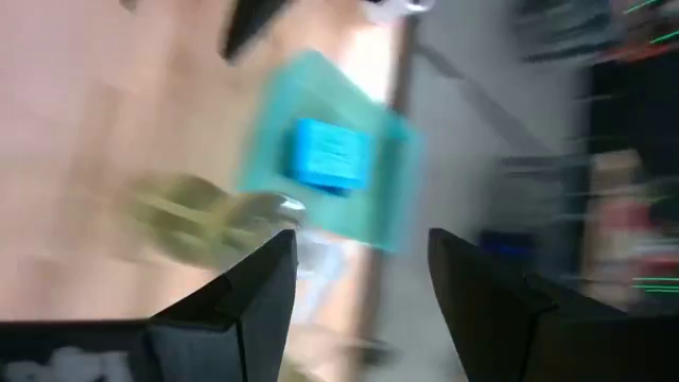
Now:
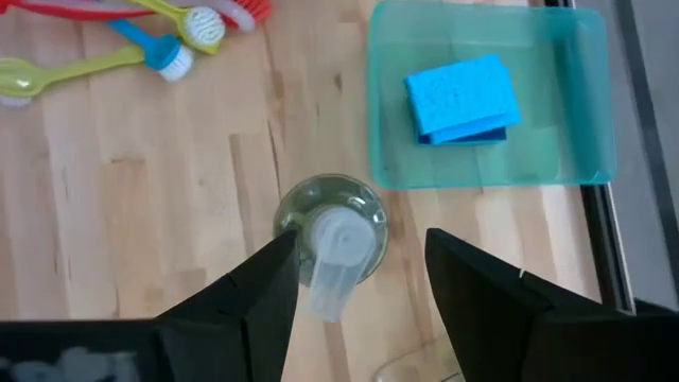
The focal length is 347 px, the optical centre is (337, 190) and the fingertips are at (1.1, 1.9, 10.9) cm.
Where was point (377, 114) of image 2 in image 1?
[271, 138]
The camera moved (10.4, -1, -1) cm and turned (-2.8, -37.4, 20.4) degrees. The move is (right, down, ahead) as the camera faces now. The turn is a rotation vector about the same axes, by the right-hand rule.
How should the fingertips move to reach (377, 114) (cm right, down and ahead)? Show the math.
In image 1: (271, 138)
Lens distortion: small
Corrected for the turn = (271, 138) rotated by (2.8, 37.4, -20.4) degrees = (486, 101)
Disparity in x = 486 - 377 = 109 px
Pixels from centre = 486 - 337 = 149 px
Depth = (focal length * move right - pixels from centre * move ahead) / disparity = (347 * 10.4 - 149 * (-1)) / 109 = (3608.8 - (-149)) / 109 = 3757.8 / 109 = 34.5 cm
Right of the camera = (x - centre x) * depth / focal length = (377 - 337) * 34.5 / 347 = 4.0 cm
Down from the camera = (y - centre y) * depth / focal length = (114 - 190) * 34.5 / 347 = -7.6 cm
Offset = (right, down, depth) - fingertips = (4.0, -7.6, 34.5) - (1.1, 1.9, 10.9) = (2.9, -9.5, 23.6) cm
If I closed now, would that point be between the fingertips? no
